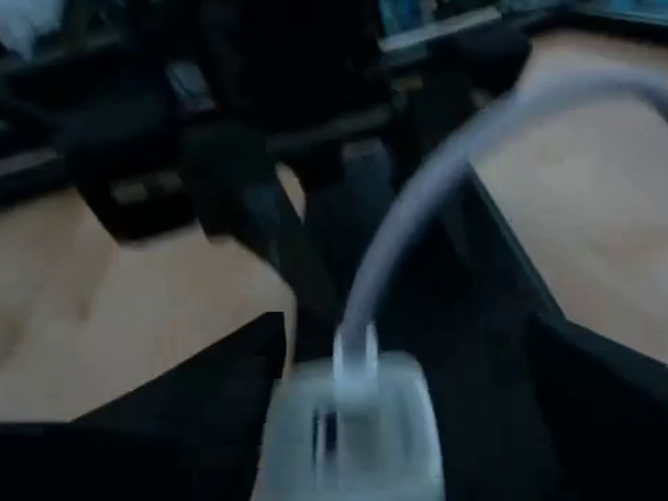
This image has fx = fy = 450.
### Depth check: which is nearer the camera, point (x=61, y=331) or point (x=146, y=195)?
point (x=146, y=195)

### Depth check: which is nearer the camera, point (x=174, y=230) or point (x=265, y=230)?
point (x=265, y=230)

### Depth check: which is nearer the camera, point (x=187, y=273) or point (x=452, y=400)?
point (x=452, y=400)

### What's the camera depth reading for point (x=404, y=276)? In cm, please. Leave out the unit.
18.4

